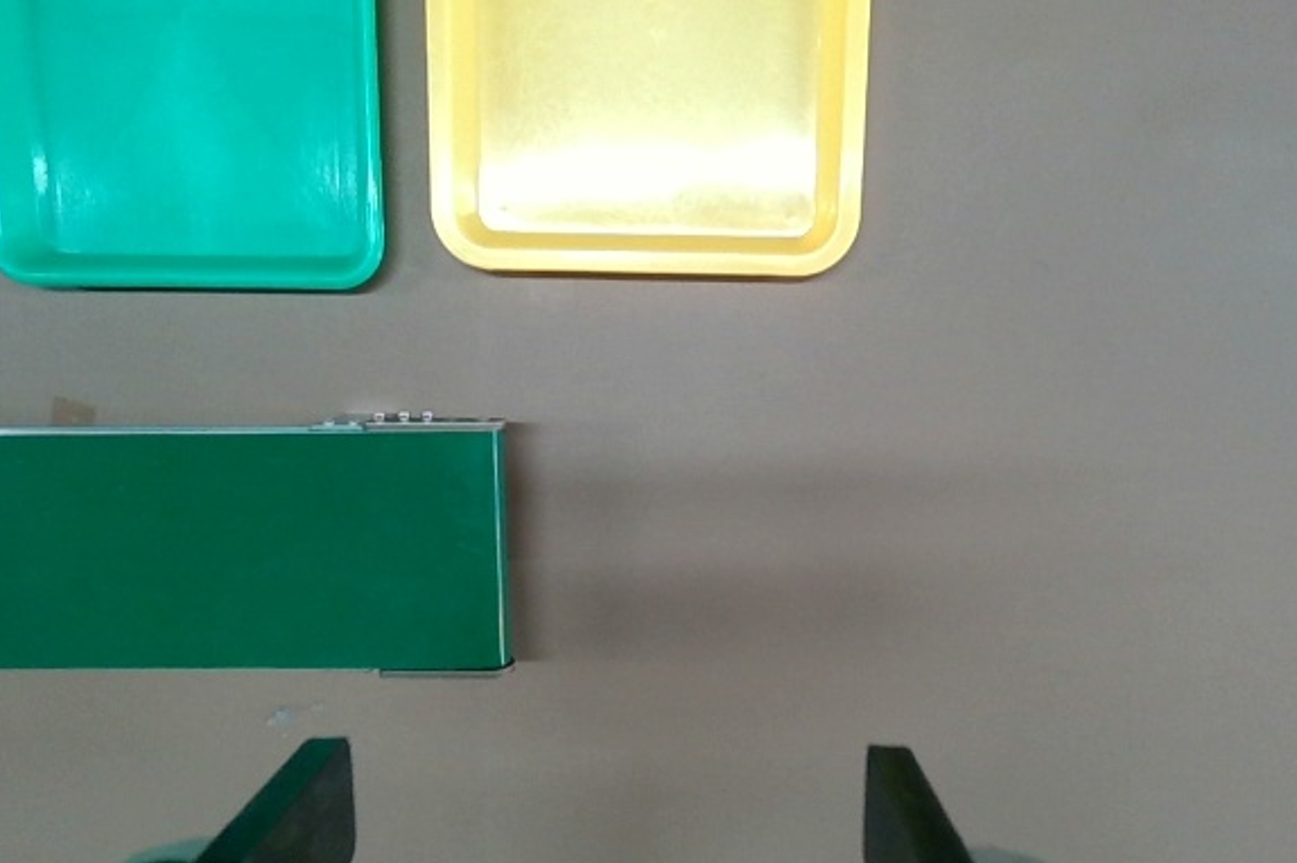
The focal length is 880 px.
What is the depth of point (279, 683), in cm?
61.7
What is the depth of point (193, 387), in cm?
58.3
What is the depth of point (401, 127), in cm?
55.5
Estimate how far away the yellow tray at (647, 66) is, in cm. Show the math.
True size ≈ 26.3 cm
Edges: (430, 90), (864, 90)
Size in the image = 864 - 430 = 434 px
Distance = focal length × true size / size in the image = 880 × 26.3 / 434 = 53.3 cm
